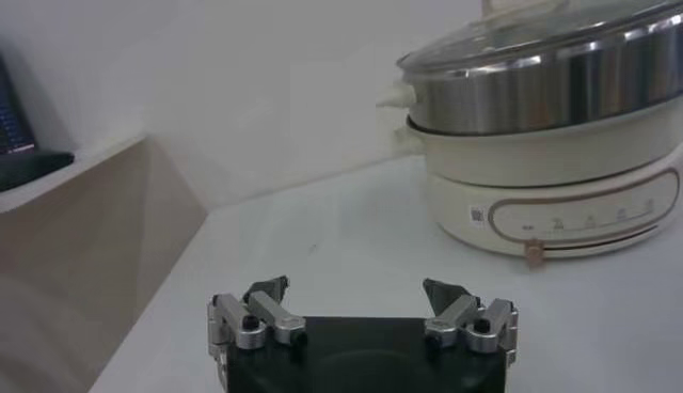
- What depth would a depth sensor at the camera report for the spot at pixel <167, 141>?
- 28.4 inches.
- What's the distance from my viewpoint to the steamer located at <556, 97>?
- 11.1 inches.
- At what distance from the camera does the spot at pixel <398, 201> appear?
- 22.4 inches.
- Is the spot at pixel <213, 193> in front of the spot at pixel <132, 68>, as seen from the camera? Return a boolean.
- False
